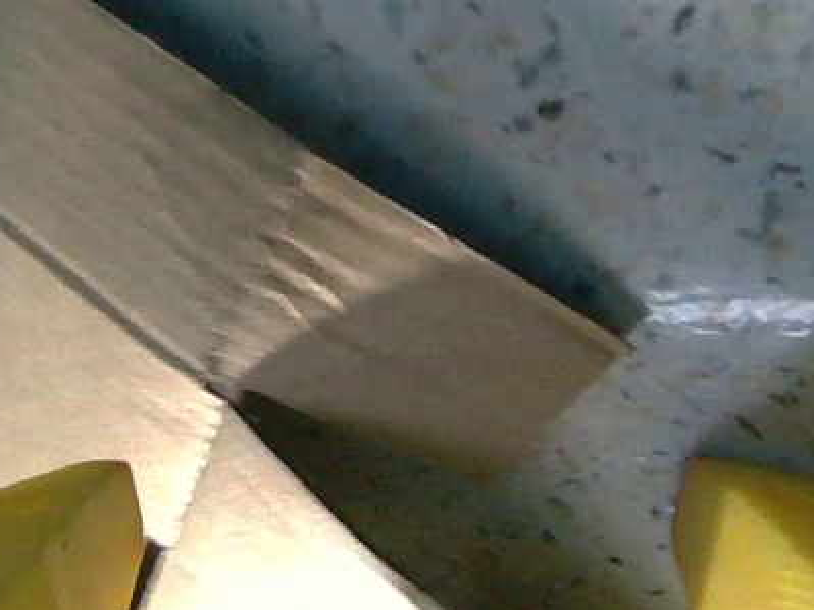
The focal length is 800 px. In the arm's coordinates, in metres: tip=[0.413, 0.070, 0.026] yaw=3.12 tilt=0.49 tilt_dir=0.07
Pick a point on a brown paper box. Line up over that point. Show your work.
Brown paper box: at (5, 217)
Spot straight below the gripper: (443, 443)
Gap right in the picture ≈ -0.070 m
Gap up in the picture ≈ 0.017 m
Picture right, in the arm's axes = (cos(yaw), sin(yaw)) = (cos(3.12), sin(3.12)) = (-1.000, 0.022)
Picture up, in the arm's axes = (-sin(yaw), cos(yaw)) = (-0.022, -1.000)
Move = gap right * picture right + gap up * picture up = -0.070 * (-1.000, 0.022) + 0.017 * (-0.022, -1.000) = (0.070, -0.019) m
Target = tip + move = (0.413, 0.070) + (0.070, -0.019) = (0.483, 0.051) m
Length of the move = sqrt(0.070^2 + (-0.019)^2) = 0.073 m
Lined up before the move (within 0.02 m)? 0.073 >= 0.02, so no
